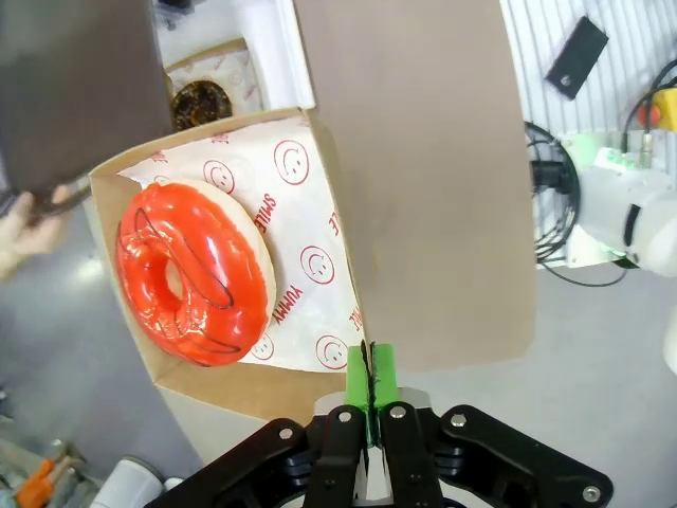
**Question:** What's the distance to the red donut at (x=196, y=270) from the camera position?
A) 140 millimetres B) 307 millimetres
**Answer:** A) 140 millimetres

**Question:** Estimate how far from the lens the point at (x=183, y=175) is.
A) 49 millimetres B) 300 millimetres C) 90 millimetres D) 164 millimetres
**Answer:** D) 164 millimetres

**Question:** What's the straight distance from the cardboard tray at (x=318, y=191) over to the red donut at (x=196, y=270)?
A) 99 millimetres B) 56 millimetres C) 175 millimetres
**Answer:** B) 56 millimetres

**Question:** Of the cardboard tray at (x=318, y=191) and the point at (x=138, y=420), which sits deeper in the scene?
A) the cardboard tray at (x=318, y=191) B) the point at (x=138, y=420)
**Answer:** B) the point at (x=138, y=420)

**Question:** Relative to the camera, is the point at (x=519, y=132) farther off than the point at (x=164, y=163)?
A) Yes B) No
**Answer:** A) Yes

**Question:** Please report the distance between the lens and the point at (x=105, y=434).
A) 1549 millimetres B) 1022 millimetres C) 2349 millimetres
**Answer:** C) 2349 millimetres

